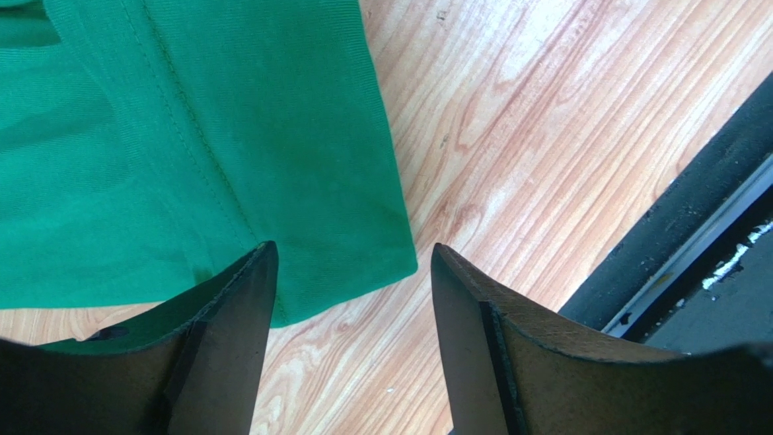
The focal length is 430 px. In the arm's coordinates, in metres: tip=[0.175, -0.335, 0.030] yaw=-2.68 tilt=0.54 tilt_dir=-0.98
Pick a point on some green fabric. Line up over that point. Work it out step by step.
Green fabric: at (157, 125)
Spot straight below the gripper: (357, 234)
Offset right in the image ≈ -0.071 m
Offset up in the image ≈ 0.041 m
Image right, in the arm's axes = (cos(yaw), sin(yaw)) = (cos(-2.68), sin(-2.68)) = (-0.895, -0.445)
Image up, in the arm's axes = (-sin(yaw), cos(yaw)) = (0.445, -0.895)
Move = offset right × image right + offset up × image up = -0.071 × (-0.895, -0.445) + 0.041 × (0.445, -0.895) = (0.082, -0.005) m
Goal = tip + move = (0.175, -0.335) + (0.082, -0.005) = (0.257, -0.340) m
Length of the move = √(0.082² + (-0.005)²) = 0.082 m
Already lined up (within 0.02 m)? 0.082 ≥ 0.02, so no
